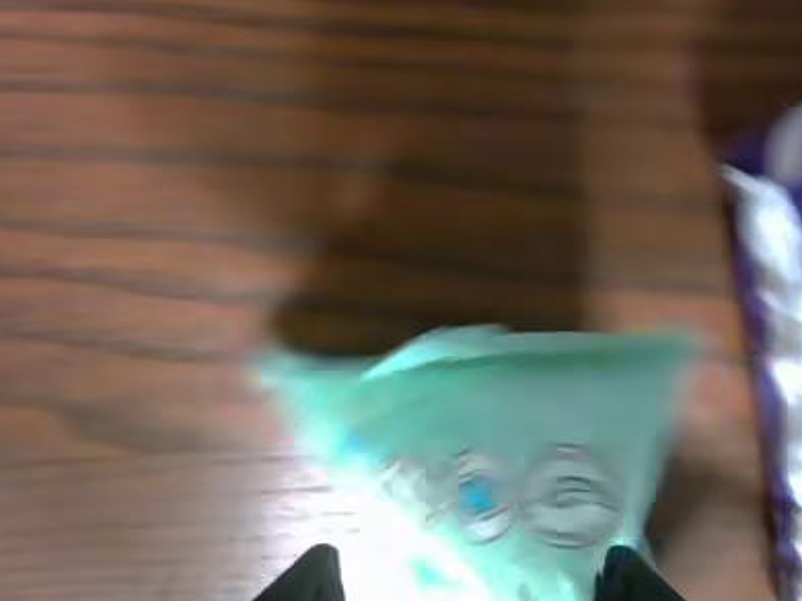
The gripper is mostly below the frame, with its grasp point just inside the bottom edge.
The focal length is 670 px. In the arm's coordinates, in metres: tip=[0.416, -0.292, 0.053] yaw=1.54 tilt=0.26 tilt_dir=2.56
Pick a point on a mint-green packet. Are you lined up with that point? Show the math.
Mint-green packet: at (500, 449)
Spot straight below the gripper: (428, 457)
Gap right in the picture ≈ 0.015 m
Gap up in the picture ≈ 0.002 m
Picture right, in the arm's axes = (cos(yaw), sin(yaw)) = (cos(1.54), sin(1.54)) = (0.031, 1.000)
Picture up, in the arm's axes = (-sin(yaw), cos(yaw)) = (-1.000, 0.031)
Move = gap right × picture right + gap up × picture up = 0.015 × (0.031, 1.000) + 0.002 × (-1.000, 0.031) = (-0.002, 0.015) m
Goal = tip + move = (0.416, -0.292) + (-0.002, 0.015) = (0.414, -0.277) m
Length of the move = √((-0.002)² + 0.015²) = 0.015 m
Lined up (within 0.02 m)? 0.015 < 0.02, so yes
